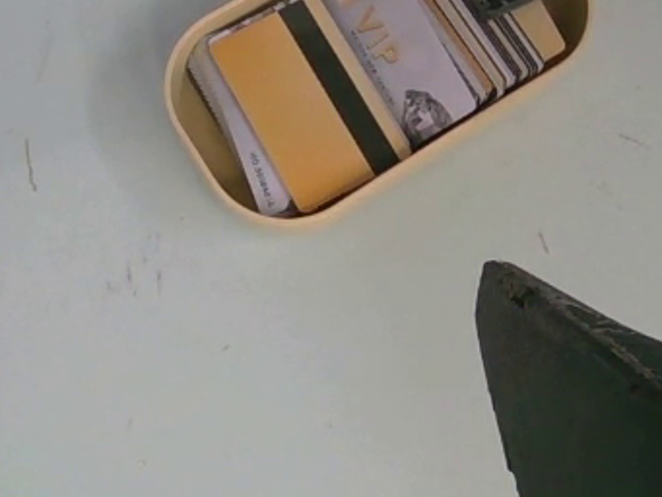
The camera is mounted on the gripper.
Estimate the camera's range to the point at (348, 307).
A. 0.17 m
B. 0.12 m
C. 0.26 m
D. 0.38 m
D
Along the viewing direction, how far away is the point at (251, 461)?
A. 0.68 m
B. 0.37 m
B
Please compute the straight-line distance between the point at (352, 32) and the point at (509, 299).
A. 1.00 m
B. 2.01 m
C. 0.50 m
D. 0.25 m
D
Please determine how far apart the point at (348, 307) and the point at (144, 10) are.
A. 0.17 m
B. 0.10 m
A
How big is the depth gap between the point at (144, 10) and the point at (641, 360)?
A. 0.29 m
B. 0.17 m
A
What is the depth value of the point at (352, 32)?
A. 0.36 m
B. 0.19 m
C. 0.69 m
A
